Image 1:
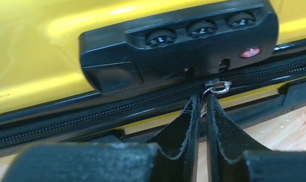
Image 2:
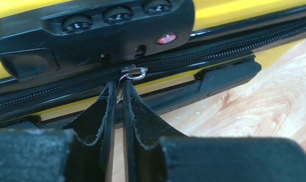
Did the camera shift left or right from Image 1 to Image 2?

right

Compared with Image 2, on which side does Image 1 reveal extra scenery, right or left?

left

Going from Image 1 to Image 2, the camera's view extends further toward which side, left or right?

right

